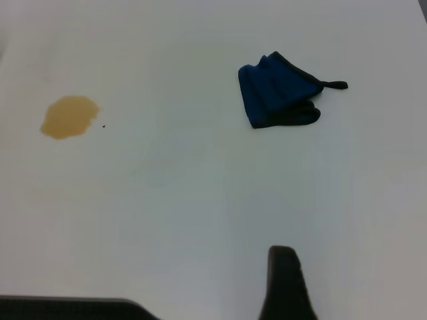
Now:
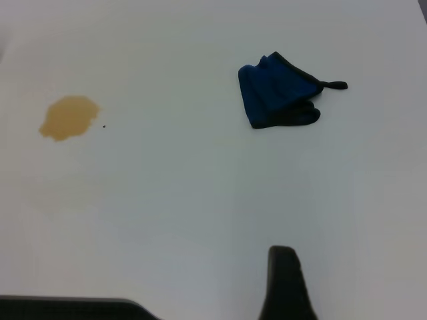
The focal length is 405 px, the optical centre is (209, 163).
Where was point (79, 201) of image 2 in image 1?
[79, 200]
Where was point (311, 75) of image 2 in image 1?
[312, 75]
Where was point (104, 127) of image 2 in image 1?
[104, 126]
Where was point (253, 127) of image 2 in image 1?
[253, 127]
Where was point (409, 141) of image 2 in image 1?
[409, 141]
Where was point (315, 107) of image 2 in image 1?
[315, 106]
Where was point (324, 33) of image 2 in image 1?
[324, 32]
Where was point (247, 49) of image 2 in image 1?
[247, 49]
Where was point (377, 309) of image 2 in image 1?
[377, 308]
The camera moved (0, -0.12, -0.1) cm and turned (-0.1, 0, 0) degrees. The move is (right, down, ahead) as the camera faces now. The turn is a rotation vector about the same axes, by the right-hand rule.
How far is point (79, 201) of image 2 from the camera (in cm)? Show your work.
In image 1: (79, 200)
Lens distortion: small
Without the rotation = (79, 200) rotated by (0.1, 0, 0) degrees = (79, 199)
Disparity in y = 199 − 201 = -2 px, too small to triangulate
Estimated depth ≈ 53.3 cm
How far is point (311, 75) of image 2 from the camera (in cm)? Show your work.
In image 1: (312, 75)
Lens distortion: small
Without the rotation = (312, 75) rotated by (0.1, 0, 0) degrees = (312, 74)
Disparity in x = 312 − 311 = 1 px, too small to triangulate
Estimated depth ≈ 63.0 cm
